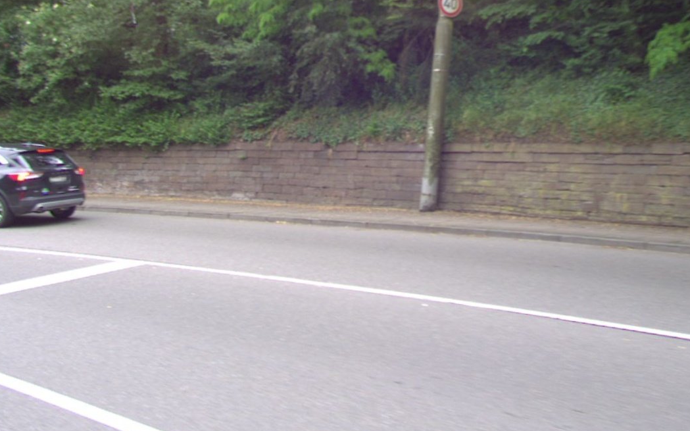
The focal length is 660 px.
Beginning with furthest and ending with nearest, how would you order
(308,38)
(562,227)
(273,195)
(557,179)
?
(273,195), (308,38), (557,179), (562,227)

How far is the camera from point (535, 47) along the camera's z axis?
14.9m

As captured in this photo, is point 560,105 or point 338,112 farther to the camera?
point 338,112

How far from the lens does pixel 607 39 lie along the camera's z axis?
13939 millimetres

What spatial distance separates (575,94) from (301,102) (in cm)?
748

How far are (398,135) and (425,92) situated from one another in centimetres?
149

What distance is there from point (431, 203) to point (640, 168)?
453 cm

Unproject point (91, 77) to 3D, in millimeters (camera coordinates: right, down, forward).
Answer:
(-7841, -4167, 20426)

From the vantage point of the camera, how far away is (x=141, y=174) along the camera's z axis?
65.4ft

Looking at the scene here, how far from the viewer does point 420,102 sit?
53.2ft

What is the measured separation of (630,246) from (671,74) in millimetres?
5477

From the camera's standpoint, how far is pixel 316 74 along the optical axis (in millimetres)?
19390

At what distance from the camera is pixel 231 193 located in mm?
18425

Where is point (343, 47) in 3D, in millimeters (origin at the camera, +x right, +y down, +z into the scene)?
(-39, -4163, 16487)

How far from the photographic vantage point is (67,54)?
65.1ft

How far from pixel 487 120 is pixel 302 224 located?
4.85 meters

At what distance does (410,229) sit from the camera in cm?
1194

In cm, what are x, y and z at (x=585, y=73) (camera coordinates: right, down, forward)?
(542, -310, 1438)

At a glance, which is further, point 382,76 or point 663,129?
point 382,76

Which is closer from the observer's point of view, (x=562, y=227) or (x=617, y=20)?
(x=562, y=227)

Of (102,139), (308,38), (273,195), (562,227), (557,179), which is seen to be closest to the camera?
(562,227)

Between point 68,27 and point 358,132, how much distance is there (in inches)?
418

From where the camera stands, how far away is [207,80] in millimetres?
19947
